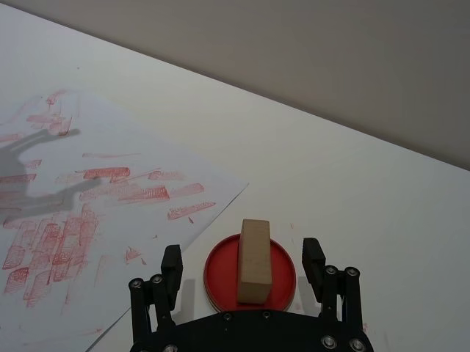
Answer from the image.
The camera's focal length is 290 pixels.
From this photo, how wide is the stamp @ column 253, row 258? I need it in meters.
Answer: About 0.020 m.
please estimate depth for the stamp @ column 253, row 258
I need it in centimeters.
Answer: About 18.1 cm.
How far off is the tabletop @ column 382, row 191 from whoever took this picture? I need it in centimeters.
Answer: About 28.2 cm.
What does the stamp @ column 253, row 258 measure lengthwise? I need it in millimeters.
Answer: About 55 mm.
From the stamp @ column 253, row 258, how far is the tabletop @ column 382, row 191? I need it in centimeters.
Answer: About 17.1 cm.
